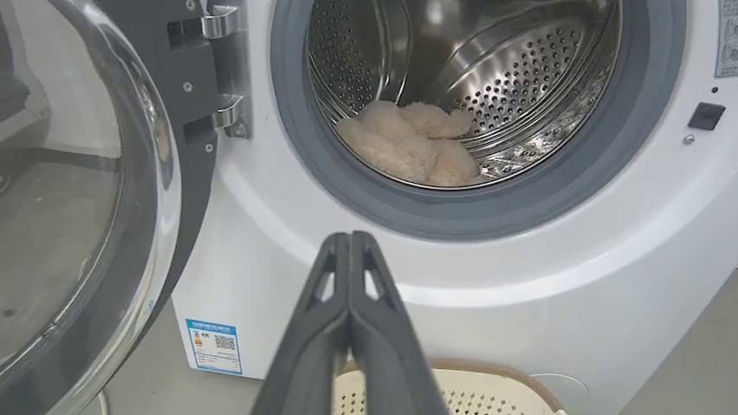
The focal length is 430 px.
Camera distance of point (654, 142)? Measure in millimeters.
377 millimeters
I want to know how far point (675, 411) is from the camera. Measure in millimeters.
657 millimeters
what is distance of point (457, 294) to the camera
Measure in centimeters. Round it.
48 centimeters
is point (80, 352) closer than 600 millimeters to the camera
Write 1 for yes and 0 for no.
1
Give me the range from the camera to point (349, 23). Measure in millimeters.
670 millimeters
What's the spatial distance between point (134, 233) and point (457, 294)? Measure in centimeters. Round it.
34 centimeters
